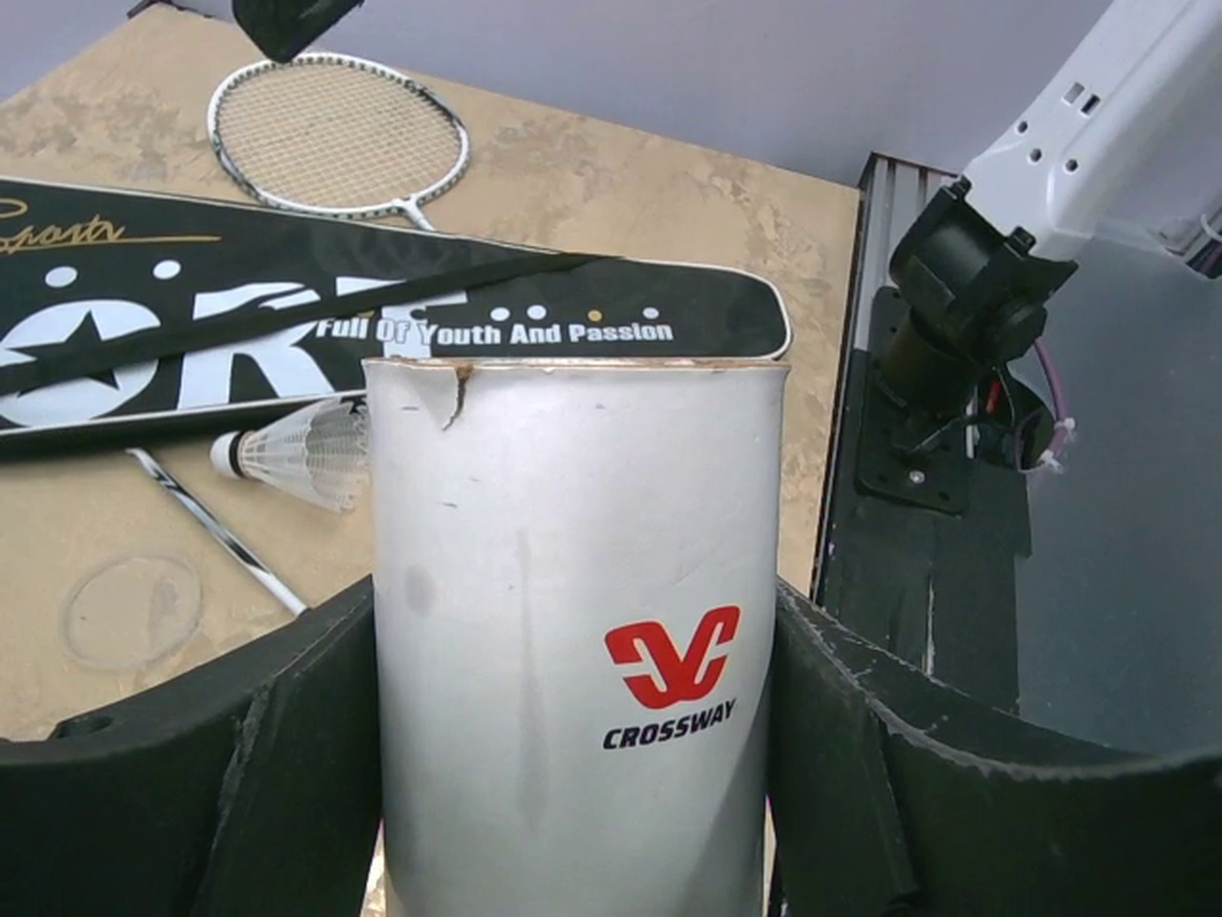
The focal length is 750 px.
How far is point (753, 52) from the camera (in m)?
0.65
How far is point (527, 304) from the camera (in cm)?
50.0
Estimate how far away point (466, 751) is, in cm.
9.1
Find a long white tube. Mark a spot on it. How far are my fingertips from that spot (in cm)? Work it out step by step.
Where the fingertips would meet: pixel (581, 587), depth ≈ 14.8 cm
Long white tube: pixel (575, 514), depth ≈ 8.6 cm
Forward = object depth − fingertip depth = 8.6 − 14.8 = -6.2 cm
Right of the fingertips ≈ 0.3 cm
Down from the fingertips ≈ -1.9 cm
Total distance = √(forward² + right² + down²) = √((-6.2)² + 0.3² + (-1.9)²) = 6.5 cm
